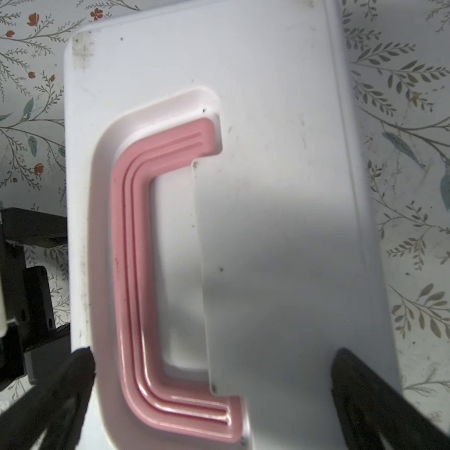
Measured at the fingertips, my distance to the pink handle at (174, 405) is 31 millimetres.
